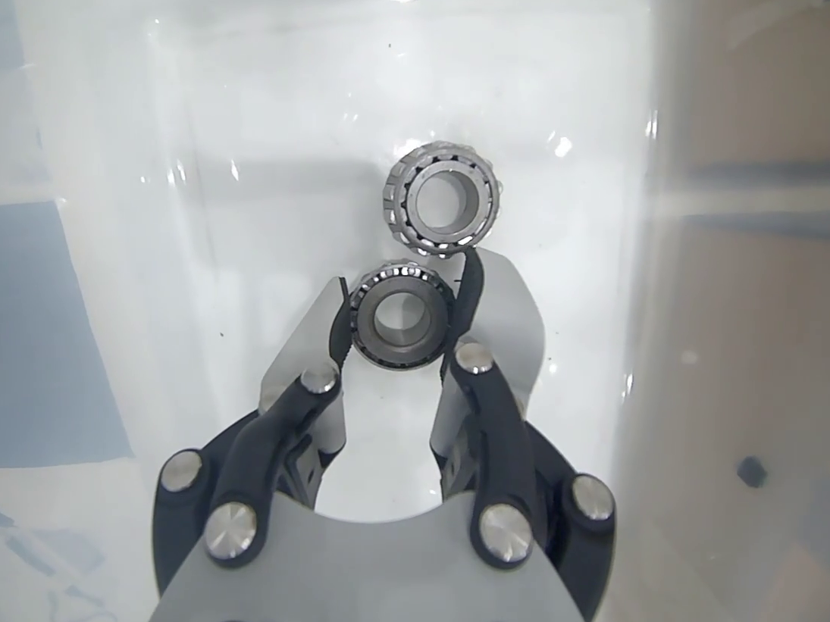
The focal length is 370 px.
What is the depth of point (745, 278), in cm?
9.9
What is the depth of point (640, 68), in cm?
11.6
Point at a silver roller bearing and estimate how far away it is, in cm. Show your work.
Pixel: (408, 201)
Edges: (383, 191), (498, 207)
Span in the image = √((498 - 383)² + (207 - 191)²) = 116 px
Real span ≈ 3.7 cm
Distance from the camera = focal length · real span / span in the image = 370 · 3.7 / 116 = 11.8 cm
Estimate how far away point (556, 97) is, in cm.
11.9
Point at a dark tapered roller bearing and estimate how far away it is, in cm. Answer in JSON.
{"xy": [402, 323], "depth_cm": 12.8}
